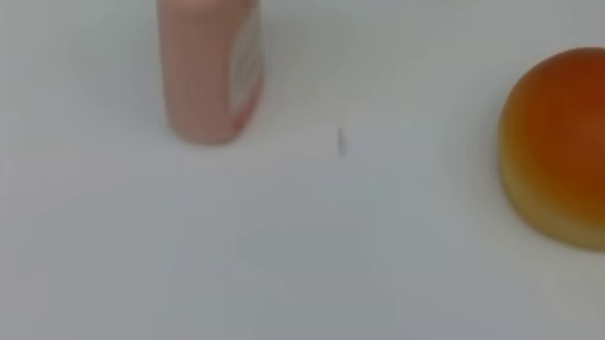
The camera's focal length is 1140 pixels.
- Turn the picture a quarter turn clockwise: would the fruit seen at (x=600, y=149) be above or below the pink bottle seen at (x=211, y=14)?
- Below
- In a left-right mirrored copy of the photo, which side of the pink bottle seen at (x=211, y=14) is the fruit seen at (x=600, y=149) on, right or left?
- Left
